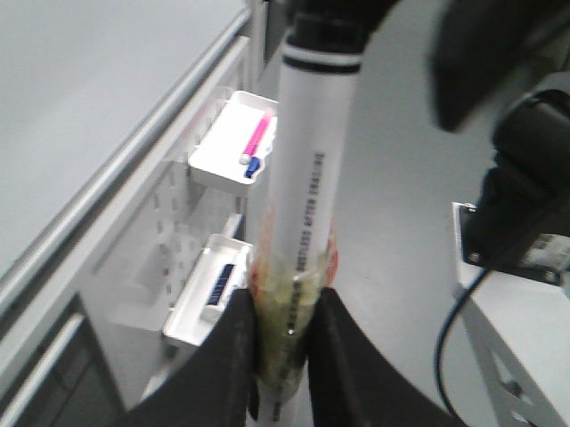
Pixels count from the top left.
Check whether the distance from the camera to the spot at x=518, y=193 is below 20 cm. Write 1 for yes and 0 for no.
0
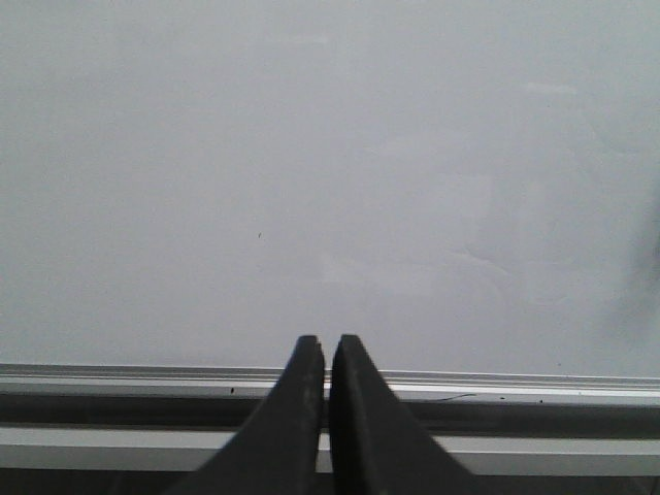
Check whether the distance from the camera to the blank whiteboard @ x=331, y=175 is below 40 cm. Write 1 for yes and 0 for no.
1
